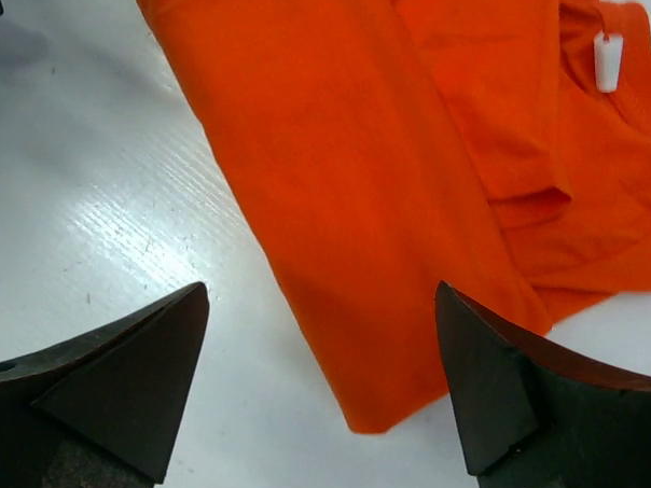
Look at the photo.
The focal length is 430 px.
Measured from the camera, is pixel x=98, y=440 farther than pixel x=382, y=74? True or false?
False.

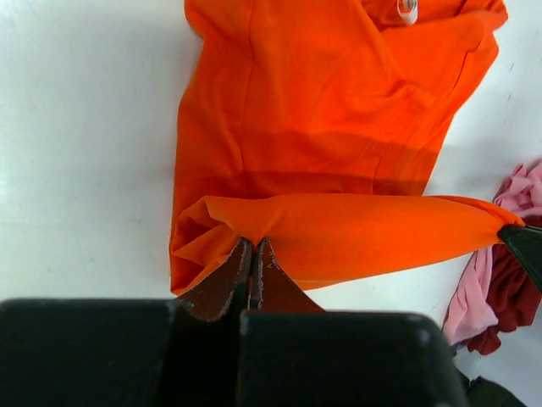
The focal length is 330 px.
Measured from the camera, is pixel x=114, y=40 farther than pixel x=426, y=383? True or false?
True.

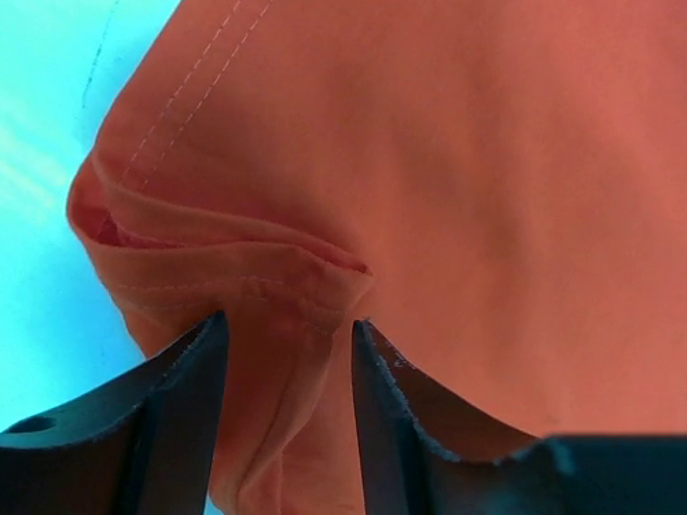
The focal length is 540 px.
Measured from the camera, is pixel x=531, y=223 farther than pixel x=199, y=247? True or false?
True.

